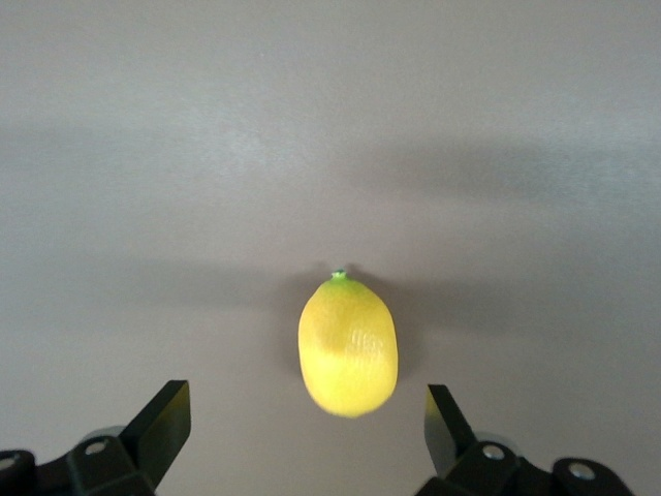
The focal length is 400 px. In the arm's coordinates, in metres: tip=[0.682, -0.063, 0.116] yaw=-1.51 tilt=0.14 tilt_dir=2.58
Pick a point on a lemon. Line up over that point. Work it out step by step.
Lemon: pixel (349, 344)
Going straight down, the gripper lands at: (325, 336)
Gap right in the image ~ 0.014 m
Gap up in the image ~ -0.005 m
Image right, in the arm's axes = (cos(yaw), sin(yaw)) = (cos(-1.51), sin(-1.51)) = (0.061, -0.998)
Image up, in the arm's axes = (-sin(yaw), cos(yaw)) = (0.998, 0.061)
Move = gap right * image right + gap up * image up = 0.014 * (0.061, -0.998) + (-0.005) * (0.998, 0.061) = (-0.004, -0.014) m
Target = tip + move = (0.682, -0.063) + (-0.004, -0.014) = (0.678, -0.077) m
Distance to move = sqrt((-0.004)**2 + (-0.014)**2) = 0.015 m
Lined up before moving (within 0.02 m)? 0.015 < 0.02, so yes
